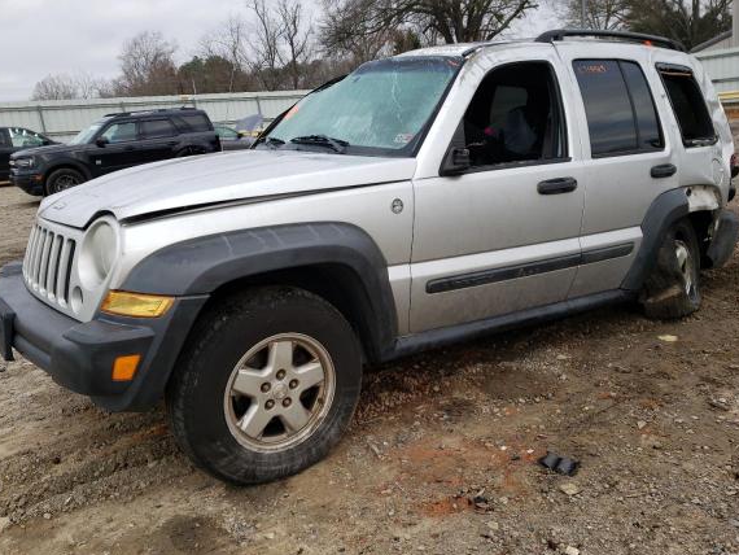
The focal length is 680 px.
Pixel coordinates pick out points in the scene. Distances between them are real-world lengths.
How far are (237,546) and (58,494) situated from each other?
92cm

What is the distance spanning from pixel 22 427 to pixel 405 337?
205 centimetres

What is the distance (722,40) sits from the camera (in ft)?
135

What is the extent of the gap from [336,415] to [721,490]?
1593 mm

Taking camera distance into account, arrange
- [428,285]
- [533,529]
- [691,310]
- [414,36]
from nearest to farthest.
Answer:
[533,529] < [428,285] < [691,310] < [414,36]

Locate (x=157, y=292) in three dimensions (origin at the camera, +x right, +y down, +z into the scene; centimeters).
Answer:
(-77, 5, 244)

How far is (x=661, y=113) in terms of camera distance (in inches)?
170

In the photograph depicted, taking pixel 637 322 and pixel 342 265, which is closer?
pixel 342 265

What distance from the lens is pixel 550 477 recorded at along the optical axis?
9.38 ft

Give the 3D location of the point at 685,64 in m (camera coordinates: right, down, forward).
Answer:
(2.21, -1.50, 4.75)

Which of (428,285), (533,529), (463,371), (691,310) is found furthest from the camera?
(691,310)

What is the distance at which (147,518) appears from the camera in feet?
8.83

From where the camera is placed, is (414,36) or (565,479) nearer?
(565,479)

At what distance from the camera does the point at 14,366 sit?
4.34 meters

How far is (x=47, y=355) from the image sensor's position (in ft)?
8.63

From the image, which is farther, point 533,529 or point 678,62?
point 678,62

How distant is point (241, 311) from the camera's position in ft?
8.64

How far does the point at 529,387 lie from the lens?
12.3ft

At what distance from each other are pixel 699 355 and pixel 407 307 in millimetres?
2082

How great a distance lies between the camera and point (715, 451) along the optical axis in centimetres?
301

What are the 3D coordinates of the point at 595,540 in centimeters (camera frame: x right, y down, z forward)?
(81, 94, 246)

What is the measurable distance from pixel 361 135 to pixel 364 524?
1.88 m

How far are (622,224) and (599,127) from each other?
597 millimetres
